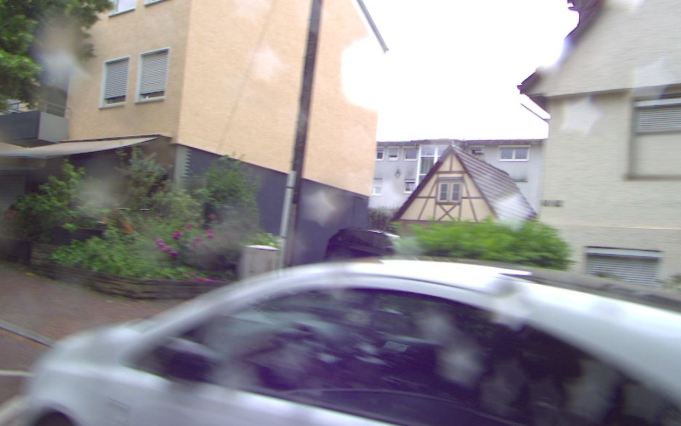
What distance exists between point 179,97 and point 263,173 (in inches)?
145

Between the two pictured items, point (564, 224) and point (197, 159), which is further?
point (197, 159)

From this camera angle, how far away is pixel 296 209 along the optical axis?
1169 centimetres

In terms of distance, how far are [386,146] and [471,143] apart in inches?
267

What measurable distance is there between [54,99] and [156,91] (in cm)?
684

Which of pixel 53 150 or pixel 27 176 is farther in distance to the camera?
pixel 27 176

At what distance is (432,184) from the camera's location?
2537cm

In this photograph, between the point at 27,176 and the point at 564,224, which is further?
the point at 27,176

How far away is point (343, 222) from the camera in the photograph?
21.3m

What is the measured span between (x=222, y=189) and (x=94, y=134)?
20.1 ft

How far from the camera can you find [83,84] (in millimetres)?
18019

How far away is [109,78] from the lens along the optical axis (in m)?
17.4

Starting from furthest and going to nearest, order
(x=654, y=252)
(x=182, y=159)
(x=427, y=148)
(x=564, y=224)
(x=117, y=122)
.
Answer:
(x=427, y=148) → (x=117, y=122) → (x=182, y=159) → (x=564, y=224) → (x=654, y=252)

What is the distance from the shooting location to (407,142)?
41.0 meters

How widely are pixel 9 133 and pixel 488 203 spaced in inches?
715

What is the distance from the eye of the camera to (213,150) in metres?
15.9

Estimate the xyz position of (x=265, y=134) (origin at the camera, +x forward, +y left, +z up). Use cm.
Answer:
(1753, 238, 238)

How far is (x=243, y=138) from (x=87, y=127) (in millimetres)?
5199

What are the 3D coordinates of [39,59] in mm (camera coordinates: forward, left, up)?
(11797, 6313, 3090)

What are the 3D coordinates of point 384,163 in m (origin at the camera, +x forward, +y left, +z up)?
(42.47, -3.50, 3.71)

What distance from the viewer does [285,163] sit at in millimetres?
18368

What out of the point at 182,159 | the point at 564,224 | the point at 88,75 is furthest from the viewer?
the point at 88,75

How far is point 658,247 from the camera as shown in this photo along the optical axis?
920cm
